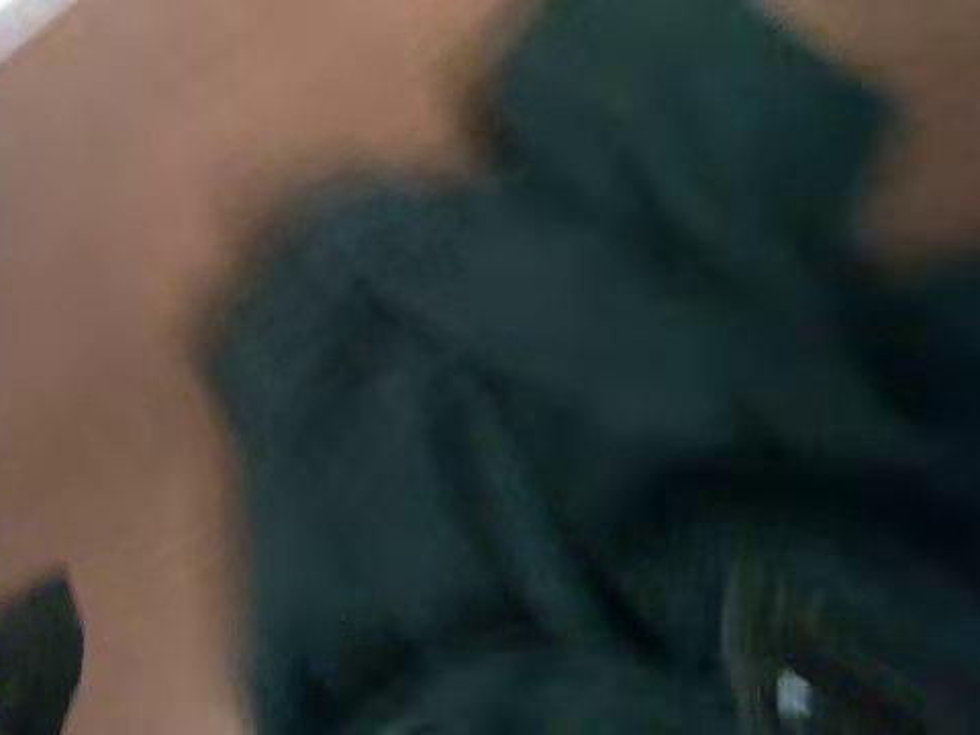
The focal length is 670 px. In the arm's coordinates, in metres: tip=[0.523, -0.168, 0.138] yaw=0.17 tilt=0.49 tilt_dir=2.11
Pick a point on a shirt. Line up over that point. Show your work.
Shirt: pixel (570, 409)
Where the gripper would land: (479, 463)
Offset right in the picture ≈ 0.032 m
Offset up in the picture ≈ 0.020 m
Picture right, in the arm's axes = (cos(yaw), sin(yaw)) = (cos(0.17), sin(0.17)) = (0.986, 0.169)
Picture up, in the arm's axes = (-sin(yaw), cos(yaw)) = (-0.169, 0.986)
Move = offset right · picture right + offset up · picture up = 0.032 · (0.986, 0.169) + 0.020 · (-0.169, 0.986) = (0.028, 0.025) m
Target = tip + move = (0.523, -0.168) + (0.028, 0.025) = (0.551, -0.143) m
Length of the move = √(0.028² + 0.025²) = 0.038 m
Lined up before the move (within 0.02 m)? 0.038 ≥ 0.02, so no
